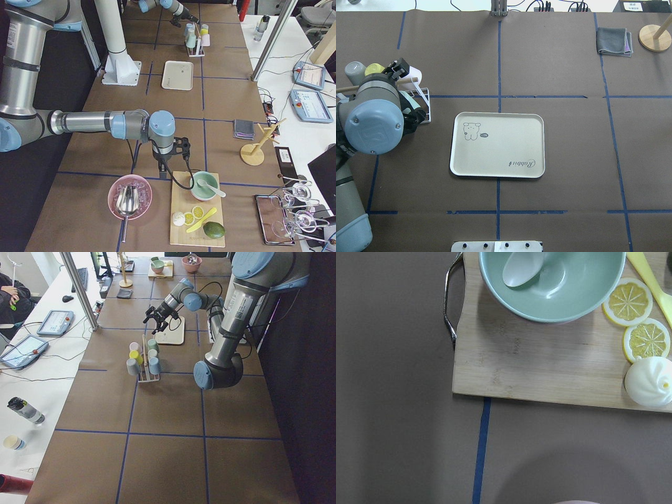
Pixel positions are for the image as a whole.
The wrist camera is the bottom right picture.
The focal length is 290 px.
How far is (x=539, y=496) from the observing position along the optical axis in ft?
1.173

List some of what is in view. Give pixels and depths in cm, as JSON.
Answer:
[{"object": "wooden board", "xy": [545, 366], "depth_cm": 34.4}]

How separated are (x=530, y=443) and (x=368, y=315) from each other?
9.80 inches

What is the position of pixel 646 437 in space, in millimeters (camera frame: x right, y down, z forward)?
(176, 74, 364)

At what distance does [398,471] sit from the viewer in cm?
34.4

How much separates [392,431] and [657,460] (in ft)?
1.073

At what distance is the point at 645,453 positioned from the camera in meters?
0.365

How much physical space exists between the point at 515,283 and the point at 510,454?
199 mm

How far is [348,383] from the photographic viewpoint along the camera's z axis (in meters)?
0.337

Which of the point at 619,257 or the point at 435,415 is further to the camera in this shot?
the point at 435,415

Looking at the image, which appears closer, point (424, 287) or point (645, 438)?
point (424, 287)

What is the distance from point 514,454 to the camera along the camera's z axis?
1.160 ft

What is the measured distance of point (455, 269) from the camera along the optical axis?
34.1 centimetres

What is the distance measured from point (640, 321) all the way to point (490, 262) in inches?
7.60

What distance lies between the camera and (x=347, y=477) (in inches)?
13.40

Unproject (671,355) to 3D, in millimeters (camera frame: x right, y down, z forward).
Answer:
(201, -27, 353)

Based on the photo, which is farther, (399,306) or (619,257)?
(399,306)

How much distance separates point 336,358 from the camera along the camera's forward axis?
1.101 ft
